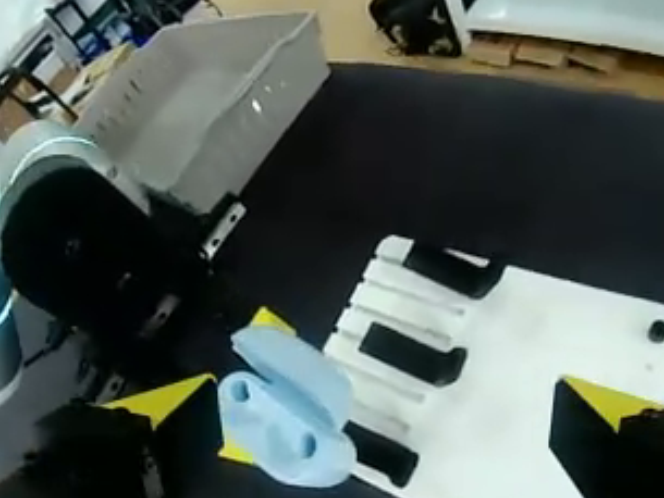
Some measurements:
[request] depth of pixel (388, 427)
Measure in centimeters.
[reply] 26.2 centimeters
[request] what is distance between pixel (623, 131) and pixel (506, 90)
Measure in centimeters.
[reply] 11.2 centimeters
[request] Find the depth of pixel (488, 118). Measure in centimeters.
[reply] 35.4 centimeters
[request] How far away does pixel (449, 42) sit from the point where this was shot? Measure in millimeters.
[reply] 1517 millimeters
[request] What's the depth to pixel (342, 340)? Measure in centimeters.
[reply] 30.5 centimeters
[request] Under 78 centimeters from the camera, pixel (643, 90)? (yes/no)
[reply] No
